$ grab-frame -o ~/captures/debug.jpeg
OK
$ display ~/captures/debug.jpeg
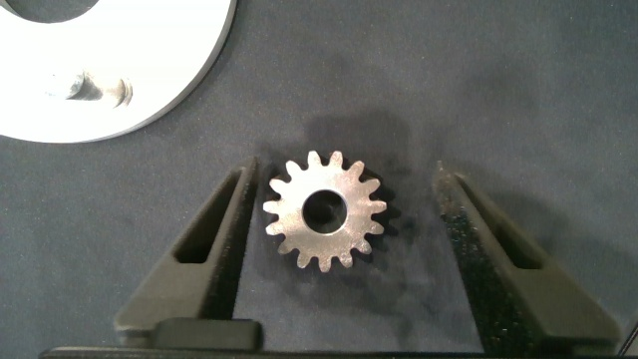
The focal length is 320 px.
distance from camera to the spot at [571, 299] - 2.8 inches
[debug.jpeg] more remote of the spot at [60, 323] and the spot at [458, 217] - the spot at [60, 323]
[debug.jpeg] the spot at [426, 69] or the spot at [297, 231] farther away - the spot at [426, 69]
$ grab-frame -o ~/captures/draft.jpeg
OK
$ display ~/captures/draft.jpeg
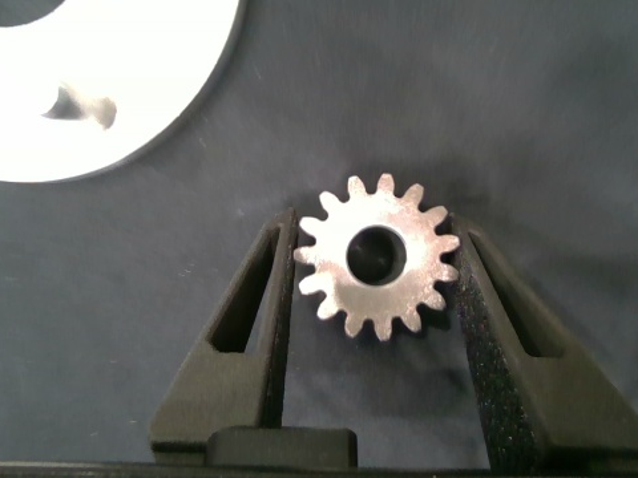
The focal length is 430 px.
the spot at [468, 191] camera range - 5.2 inches
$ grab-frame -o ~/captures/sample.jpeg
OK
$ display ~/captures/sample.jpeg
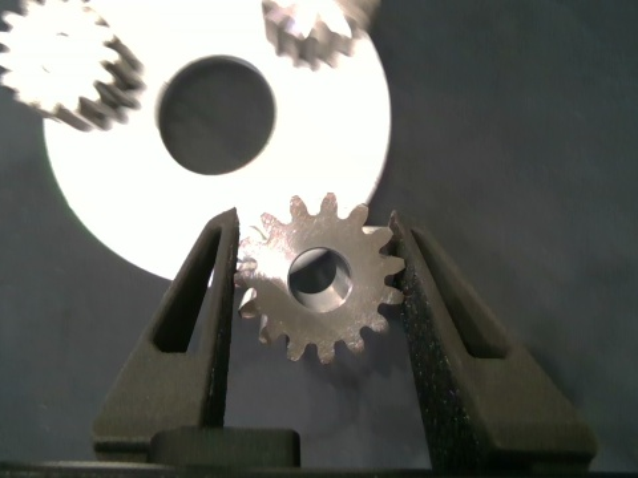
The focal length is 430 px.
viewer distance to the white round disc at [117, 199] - 6.7 inches
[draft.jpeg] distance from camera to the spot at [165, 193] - 5.5 inches
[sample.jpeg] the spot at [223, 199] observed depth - 6.8 inches
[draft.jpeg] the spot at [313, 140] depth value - 5.3 inches
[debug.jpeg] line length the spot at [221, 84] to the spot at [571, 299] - 5.1 inches
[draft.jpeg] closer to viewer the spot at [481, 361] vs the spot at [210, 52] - the spot at [481, 361]
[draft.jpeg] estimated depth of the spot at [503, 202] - 5.2 inches
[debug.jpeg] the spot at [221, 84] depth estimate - 5.2 inches
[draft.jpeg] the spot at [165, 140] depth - 5.4 inches
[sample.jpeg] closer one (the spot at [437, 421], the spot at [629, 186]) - the spot at [437, 421]
